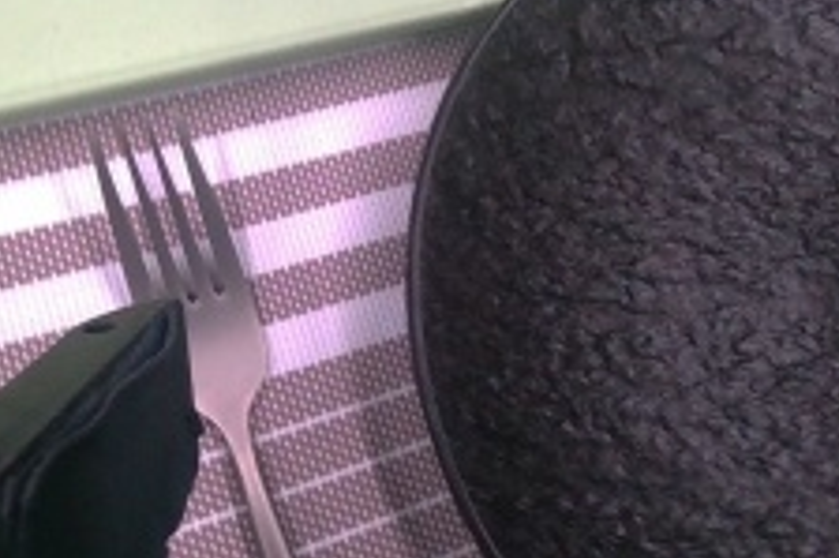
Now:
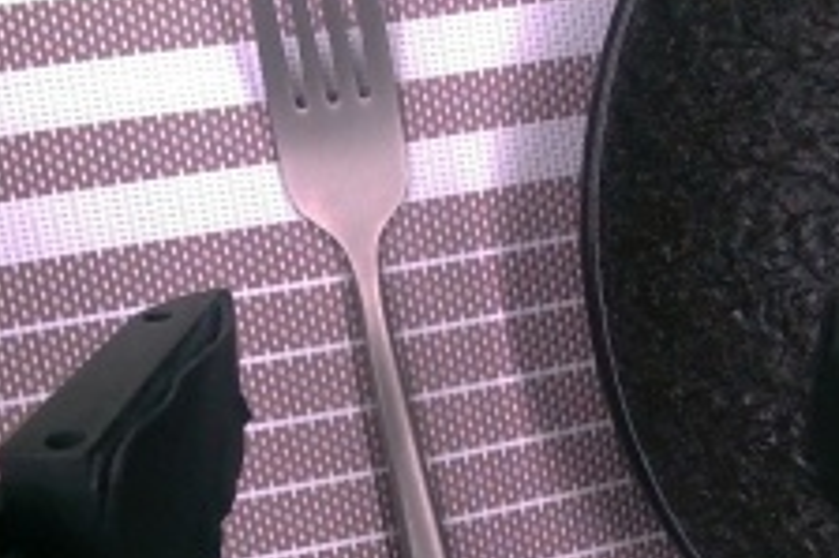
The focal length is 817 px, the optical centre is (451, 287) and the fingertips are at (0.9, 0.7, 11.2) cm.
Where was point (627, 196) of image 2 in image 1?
[449, 341]
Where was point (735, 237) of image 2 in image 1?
[553, 361]
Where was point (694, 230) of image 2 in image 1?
[515, 361]
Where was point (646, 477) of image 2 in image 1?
out of view
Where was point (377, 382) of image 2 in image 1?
[263, 541]
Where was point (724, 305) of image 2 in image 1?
[554, 419]
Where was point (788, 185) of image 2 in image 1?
[589, 312]
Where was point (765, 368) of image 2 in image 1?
[601, 469]
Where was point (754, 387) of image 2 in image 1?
[594, 487]
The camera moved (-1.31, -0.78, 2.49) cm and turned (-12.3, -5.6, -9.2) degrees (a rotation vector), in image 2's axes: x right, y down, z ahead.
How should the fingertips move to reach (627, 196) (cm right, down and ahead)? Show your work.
In image 1: (449, 341)
Lens distortion: small
Corrected for the turn = (449, 341) rotated by (12.3, 5.6, 9.2) degrees = (535, 171)
Shift in x = 535 - 627 = -92 px
Pixels from centre = 535 - 451 = 84 px
Depth = (focal length * move right - pixels from centre * move ahead) / shift = (817 * (-1.31) - 84 * 2.49) / (-92) = (-1070.27 - 209.16) / (-92) = -1279.43 / (-92) = 13.9 cm
Right of the camera = (x - centre x) * depth / focal length = (627 - 451) * 13.9 / 817 = 3.0 cm
Down from the camera = (y - centre y) * depth / focal length = (196 - 287) * 13.9 / 817 = -1.5 cm
Offset = (right, down, depth) - fingertips = (3.0, -1.5, 13.9) - (0.9, 0.7, 11.2) = (2.1, -2.2, 2.7) cm
Between the fingers? no
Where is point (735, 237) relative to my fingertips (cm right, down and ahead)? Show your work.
In image 1: (553, 361)
Lens distortion: small
Corrected for the turn = (553, 361) rotated by (12.3, 5.6, 9.2) degrees = (636, 208)
Shift in x = 636 - 735 = -99 px
Pixels from centre = 636 - 451 = 185 px
Depth = (focal length * move right - pixels from centre * move ahead) / shift = (817 * (-1.31) - 185 * 2.49) / (-99) = (-1070.27 - 460.65) / (-99) = -1530.92 / (-99) = 15.5 cm
Right of the camera = (x - centre x) * depth / focal length = (735 - 451) * 15.5 / 817 = 5.4 cm
Down from the camera = (y - centre y) * depth / focal length = (237 - 287) * 15.5 / 817 = -0.9 cm
Offset = (right, down, depth) - fingertips = (5.4, -0.9, 15.5) - (0.9, 0.7, 11.2) = (4.5, -1.6, 4.3) cm
Between the fingers? no
